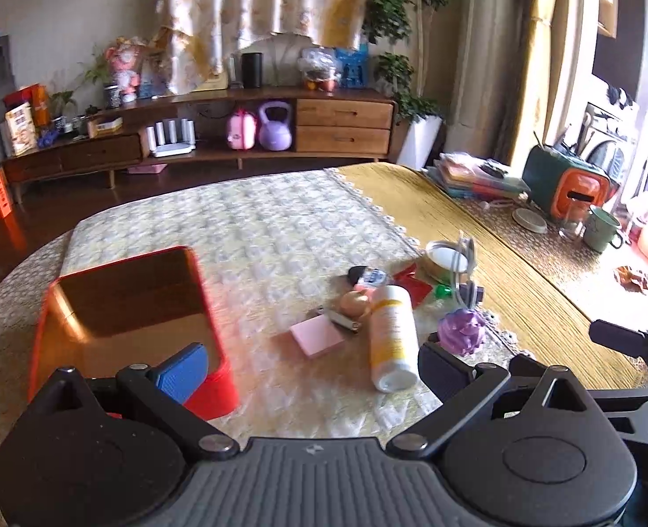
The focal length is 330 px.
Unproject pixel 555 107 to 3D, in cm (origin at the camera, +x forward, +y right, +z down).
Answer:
(127.4, 121.9, -81.2)

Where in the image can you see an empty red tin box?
(215,343)

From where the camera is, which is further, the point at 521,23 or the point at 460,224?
the point at 521,23

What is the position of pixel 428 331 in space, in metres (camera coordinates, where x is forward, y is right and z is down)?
(0.352, 0.116, 0.075)

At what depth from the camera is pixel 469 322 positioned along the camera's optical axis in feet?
0.98

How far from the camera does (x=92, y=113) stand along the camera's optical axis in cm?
143.2

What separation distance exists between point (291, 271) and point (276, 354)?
13.1 centimetres

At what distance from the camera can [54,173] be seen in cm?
144.5

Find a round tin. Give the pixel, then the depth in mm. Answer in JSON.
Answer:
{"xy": [447, 256], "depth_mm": 431}

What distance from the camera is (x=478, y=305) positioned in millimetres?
386

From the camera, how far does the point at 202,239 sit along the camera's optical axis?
18.23 inches

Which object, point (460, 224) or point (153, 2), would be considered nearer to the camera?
point (460, 224)

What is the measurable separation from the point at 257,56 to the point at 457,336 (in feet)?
5.88

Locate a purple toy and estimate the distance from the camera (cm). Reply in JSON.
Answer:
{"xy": [463, 327], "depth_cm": 29.5}

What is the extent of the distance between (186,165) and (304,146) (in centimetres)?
77.5

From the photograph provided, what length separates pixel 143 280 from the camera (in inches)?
13.51

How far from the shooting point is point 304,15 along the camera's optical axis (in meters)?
1.35

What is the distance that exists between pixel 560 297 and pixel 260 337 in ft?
1.43

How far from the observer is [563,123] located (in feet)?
4.30
